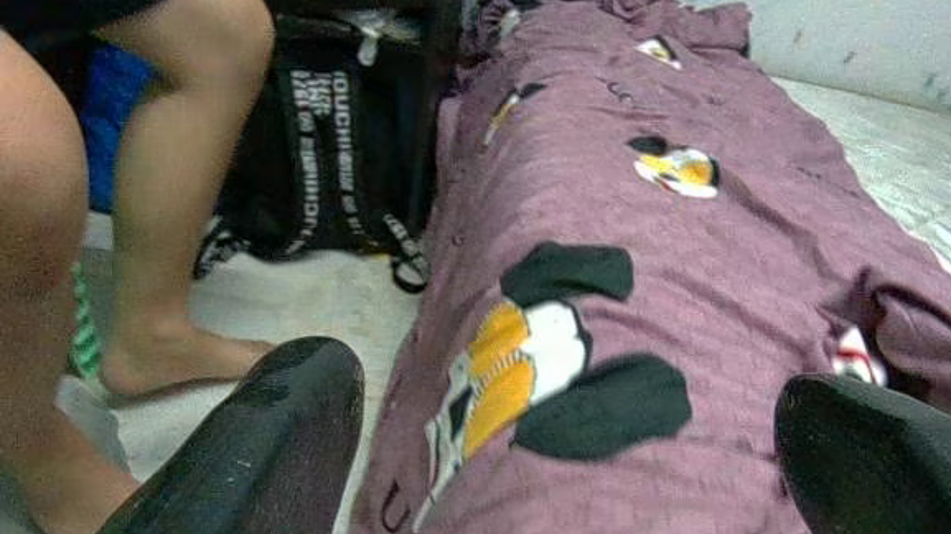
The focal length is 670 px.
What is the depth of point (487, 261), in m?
0.574
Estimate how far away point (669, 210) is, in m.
0.630
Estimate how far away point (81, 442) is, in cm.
68.6
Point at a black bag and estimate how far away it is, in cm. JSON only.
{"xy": [317, 177], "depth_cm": 110.2}
